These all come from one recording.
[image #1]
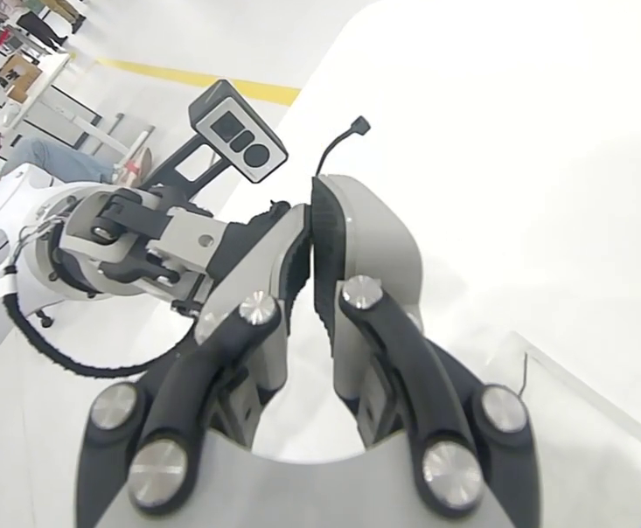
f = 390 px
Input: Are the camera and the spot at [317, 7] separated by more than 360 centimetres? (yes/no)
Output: no
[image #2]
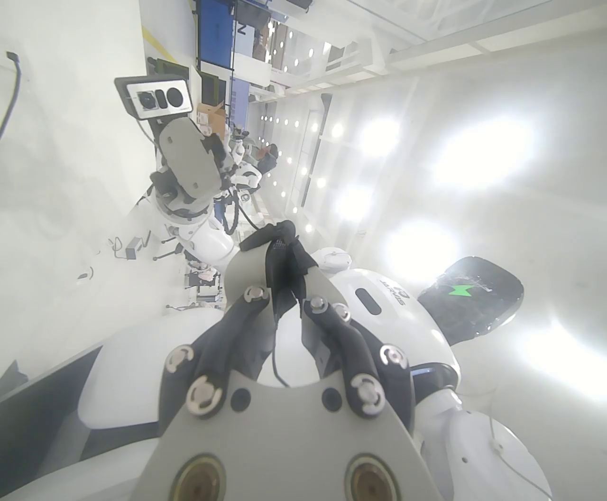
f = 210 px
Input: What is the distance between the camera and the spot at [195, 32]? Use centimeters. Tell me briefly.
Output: 417 centimetres or so.
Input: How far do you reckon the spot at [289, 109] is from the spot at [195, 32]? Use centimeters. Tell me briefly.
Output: ~322 centimetres
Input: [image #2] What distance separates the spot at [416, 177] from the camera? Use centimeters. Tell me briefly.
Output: Roughly 399 centimetres from the viewpoint.
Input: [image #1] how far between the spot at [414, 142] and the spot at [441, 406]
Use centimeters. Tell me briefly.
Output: About 35 centimetres, straight-line.
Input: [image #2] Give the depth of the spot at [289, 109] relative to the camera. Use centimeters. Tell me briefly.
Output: Close to 680 centimetres.
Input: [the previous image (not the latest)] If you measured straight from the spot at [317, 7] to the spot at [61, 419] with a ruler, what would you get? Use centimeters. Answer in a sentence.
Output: It's about 241 centimetres.
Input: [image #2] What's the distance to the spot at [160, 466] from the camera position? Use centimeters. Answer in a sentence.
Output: That's 5 centimetres.
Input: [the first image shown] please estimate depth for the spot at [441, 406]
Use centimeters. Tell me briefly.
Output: Looks like 7 centimetres.
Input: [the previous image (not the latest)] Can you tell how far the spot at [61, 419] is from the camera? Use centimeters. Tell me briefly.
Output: 187 centimetres, roughly.
